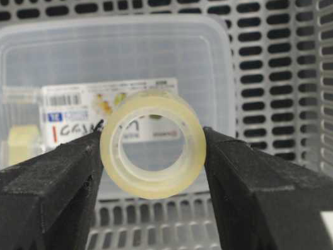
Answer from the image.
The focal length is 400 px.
what depth is the cellophane tape @ (153, 144) at
A: 13.5 inches
B: 23.8 inches
A
what depth is the fruit-picture label @ (102, 104) at
A: 13.2 inches
B: 44.3 inches
C: 24.2 inches
A
what depth is the spot at pixel (308, 95) at
A: 16.1 inches
B: 9.2 inches
A
what depth is the spot at pixel (52, 16) at
A: 15.7 inches
B: 33.0 inches
A
